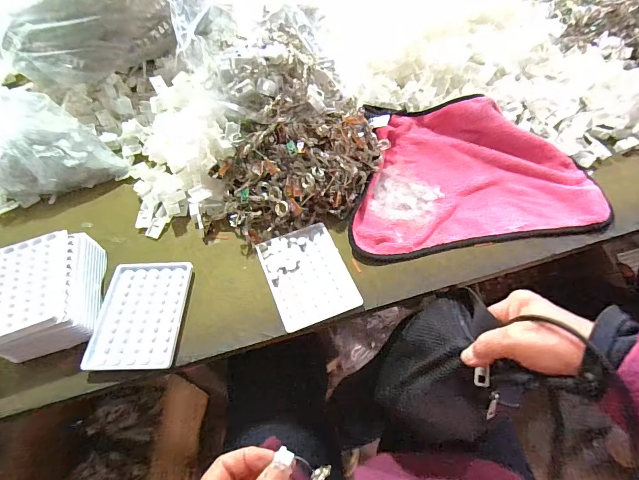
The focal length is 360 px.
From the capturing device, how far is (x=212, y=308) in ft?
1.407

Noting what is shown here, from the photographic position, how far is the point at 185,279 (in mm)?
445

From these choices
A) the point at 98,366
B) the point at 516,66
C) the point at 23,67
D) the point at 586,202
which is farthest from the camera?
the point at 516,66

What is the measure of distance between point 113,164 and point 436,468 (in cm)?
60.5

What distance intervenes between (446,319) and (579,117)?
0.413 metres

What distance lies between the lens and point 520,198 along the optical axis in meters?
0.498

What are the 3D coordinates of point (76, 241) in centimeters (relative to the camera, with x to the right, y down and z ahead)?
(-28.9, 0.2, 43.0)

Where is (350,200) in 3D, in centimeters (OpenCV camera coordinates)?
(4.2, -5.3, 48.8)

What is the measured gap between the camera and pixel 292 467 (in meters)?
0.304

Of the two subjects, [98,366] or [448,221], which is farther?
[448,221]

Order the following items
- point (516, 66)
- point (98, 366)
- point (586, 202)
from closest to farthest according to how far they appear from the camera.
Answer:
1. point (98, 366)
2. point (586, 202)
3. point (516, 66)

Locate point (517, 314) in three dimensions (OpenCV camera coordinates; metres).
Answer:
(0.176, 0.067, 0.322)

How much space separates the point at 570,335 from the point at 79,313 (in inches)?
18.31

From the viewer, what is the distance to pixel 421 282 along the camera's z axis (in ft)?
1.447

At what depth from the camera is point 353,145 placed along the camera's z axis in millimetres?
494

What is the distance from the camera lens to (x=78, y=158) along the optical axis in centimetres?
51.0

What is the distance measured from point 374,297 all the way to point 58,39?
58.1 centimetres

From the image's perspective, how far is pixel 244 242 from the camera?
1.564ft

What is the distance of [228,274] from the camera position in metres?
0.450

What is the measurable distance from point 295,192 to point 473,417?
1.179ft

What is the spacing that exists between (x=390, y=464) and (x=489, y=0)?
78.2cm

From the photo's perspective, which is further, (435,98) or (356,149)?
(435,98)

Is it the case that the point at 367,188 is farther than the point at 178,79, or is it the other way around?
the point at 178,79
